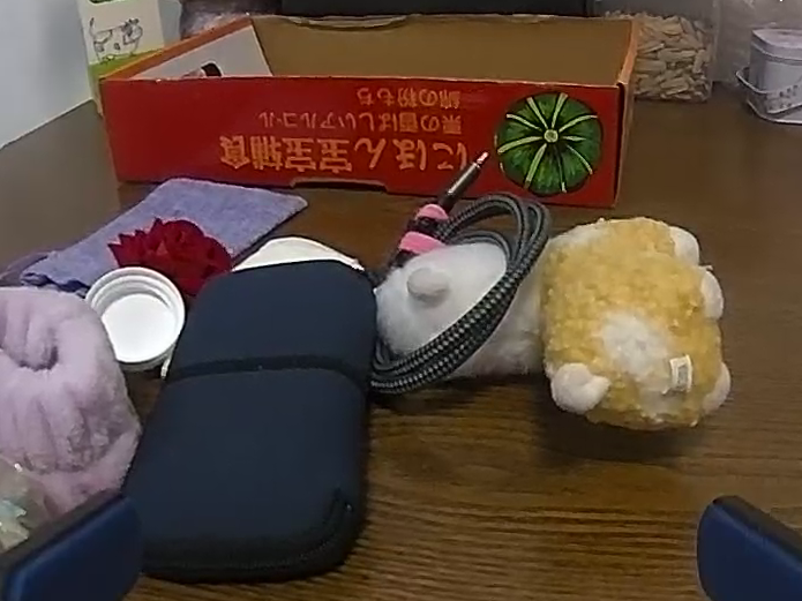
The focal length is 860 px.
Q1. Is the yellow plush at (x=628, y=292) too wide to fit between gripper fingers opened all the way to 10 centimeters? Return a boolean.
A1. False

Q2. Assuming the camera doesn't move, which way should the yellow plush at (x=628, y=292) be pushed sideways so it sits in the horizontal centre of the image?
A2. Left.

